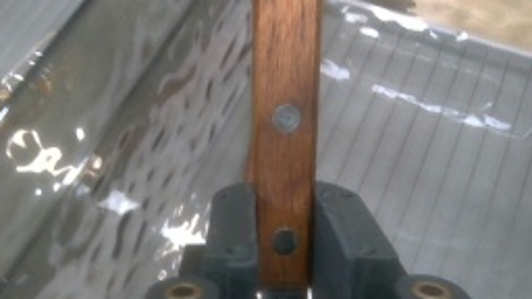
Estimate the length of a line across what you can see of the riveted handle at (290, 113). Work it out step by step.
Physical span ≈ 1.1 cm
Edge pixels: (255, 113), (317, 114)
Span in the image = √((317 − 255)² + (114 − 113)²) = 62 px
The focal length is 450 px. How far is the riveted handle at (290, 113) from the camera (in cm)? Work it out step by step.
Distance = focal length × physical span / span in the image = 450 × 1.1 / 62 = 8.0 cm
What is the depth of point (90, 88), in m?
0.164
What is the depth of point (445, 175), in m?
0.196
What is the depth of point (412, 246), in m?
0.184
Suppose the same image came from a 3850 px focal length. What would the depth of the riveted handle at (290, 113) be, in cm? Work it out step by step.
Distance = focal length × physical span / span in the image = 3850 × 1.1 / 62 = 68.3 cm
